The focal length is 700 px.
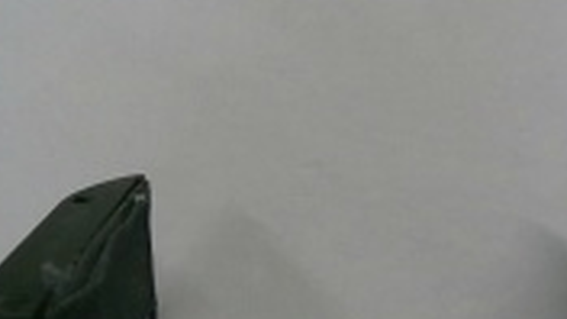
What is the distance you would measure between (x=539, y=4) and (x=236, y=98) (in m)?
0.062

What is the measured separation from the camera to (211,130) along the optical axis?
12.5 centimetres

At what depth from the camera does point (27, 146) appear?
0.125m

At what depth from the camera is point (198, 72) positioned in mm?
132

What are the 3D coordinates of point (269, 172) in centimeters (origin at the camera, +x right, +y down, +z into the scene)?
(-0.2, 0.2, 11.9)

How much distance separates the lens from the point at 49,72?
0.440 ft

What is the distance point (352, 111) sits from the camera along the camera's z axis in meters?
0.125

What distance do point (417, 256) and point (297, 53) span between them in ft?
0.151

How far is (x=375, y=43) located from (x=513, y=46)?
0.086ft

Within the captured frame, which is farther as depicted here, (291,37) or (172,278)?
(291,37)

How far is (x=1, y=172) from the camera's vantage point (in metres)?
0.123

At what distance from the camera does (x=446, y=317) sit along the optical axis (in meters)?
0.104

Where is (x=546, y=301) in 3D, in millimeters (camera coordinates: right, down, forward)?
(40, 22, 104)

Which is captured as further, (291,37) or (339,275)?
(291,37)

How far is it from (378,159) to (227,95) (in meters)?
0.030

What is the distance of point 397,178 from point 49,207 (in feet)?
0.191

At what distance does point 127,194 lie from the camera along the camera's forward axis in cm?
8.7

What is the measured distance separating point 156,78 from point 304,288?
0.050 meters

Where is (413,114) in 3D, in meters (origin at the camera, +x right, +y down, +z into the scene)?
(0.023, -0.008, 0.124)

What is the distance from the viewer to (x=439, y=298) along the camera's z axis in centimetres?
10.6
